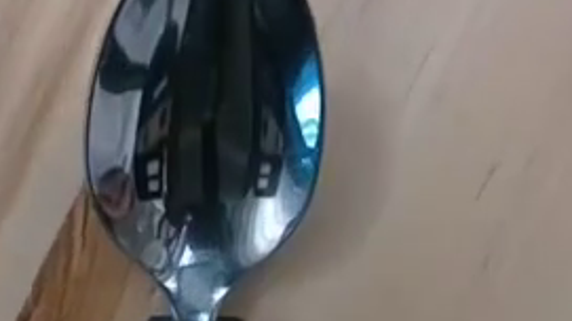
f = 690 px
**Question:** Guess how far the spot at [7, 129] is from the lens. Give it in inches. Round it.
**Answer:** The camera is 3 inches from the spot at [7, 129].

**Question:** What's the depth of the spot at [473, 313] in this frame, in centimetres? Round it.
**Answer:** That's 10 centimetres.

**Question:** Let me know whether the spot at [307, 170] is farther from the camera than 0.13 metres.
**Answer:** No

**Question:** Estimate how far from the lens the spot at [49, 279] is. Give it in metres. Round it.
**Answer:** Maybe 0.09 metres.

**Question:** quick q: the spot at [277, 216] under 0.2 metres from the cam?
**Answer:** Yes

